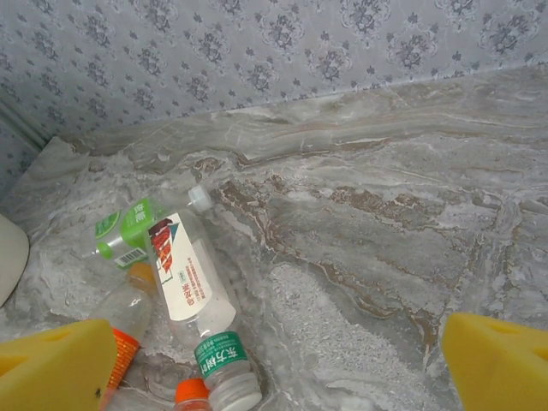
Q1. Range to the small green-labelled bottle at (223,364)? Measure in mm. No need to be exact.
A1. 266 millimeters.

Q2. What distance separates the white-and-red bottle at (184,274) from the camera? Measure in mm. No need to be exact.
A2. 309 millimeters.

Q3. What depth does the camera see the spot at (16,291) at? Measure in mm. No need to be exact.
A3. 458 millimeters.

Q4. Is the spot at (323,300) at less than 200 millimeters from the camera? Return a boolean.
A4. False

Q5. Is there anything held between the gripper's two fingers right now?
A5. No, the fingers are apart and not gripping anything.

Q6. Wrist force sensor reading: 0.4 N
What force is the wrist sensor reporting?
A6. 0.4 N

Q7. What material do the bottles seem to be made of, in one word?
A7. Plastic

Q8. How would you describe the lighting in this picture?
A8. Rather dim and dull

